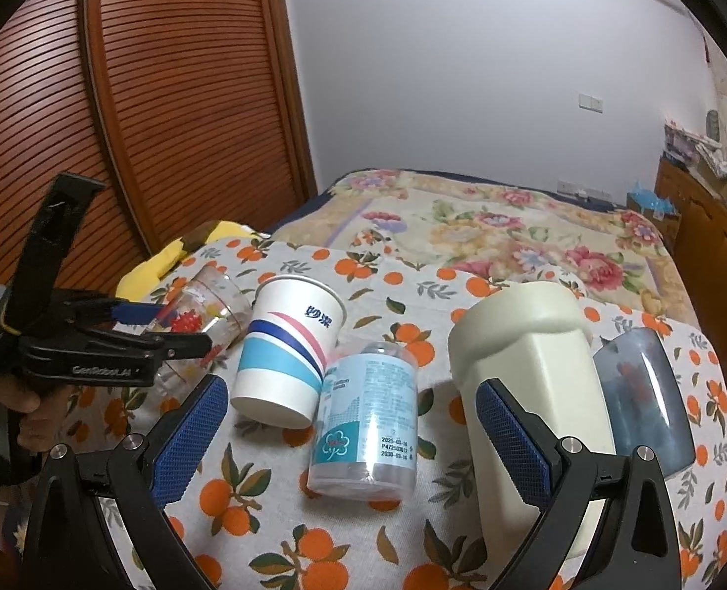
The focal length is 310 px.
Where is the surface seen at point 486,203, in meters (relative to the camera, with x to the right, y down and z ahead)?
(0.454, -0.335, 1.021)

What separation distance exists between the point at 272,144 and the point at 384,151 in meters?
1.16

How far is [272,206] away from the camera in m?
1.09

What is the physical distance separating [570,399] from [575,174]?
2094mm

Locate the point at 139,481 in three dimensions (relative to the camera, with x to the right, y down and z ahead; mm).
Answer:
(-53, 45, 47)

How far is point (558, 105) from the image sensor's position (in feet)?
4.25

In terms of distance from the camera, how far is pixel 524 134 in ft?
4.97

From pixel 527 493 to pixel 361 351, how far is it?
0.11 m

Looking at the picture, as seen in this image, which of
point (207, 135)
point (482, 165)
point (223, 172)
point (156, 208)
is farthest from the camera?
point (482, 165)

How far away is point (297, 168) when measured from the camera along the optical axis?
1173 mm

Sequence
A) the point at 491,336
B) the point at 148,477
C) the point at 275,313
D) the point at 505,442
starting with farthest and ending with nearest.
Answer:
the point at 275,313, the point at 491,336, the point at 505,442, the point at 148,477

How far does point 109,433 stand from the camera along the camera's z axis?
0.566ft

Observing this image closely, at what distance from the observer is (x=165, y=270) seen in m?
0.50

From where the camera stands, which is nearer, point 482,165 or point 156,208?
point 156,208

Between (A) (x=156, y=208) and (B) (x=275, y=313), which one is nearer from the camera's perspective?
(B) (x=275, y=313)

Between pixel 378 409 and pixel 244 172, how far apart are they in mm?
996

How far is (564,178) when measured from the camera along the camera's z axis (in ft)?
5.16

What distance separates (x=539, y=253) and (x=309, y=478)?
851 millimetres

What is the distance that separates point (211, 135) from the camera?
741 millimetres

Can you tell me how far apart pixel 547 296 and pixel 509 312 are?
2.4 cm

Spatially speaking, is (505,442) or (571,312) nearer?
(505,442)

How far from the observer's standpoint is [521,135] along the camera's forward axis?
153.1cm

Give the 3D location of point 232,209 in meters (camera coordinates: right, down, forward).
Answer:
(-0.426, -0.279, 0.903)
